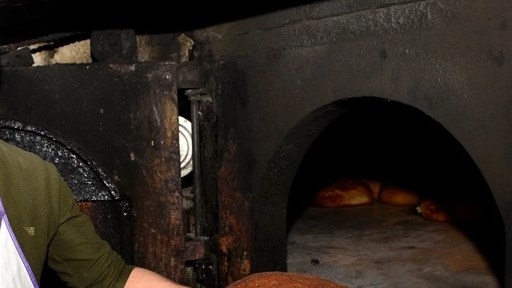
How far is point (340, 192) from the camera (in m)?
3.773
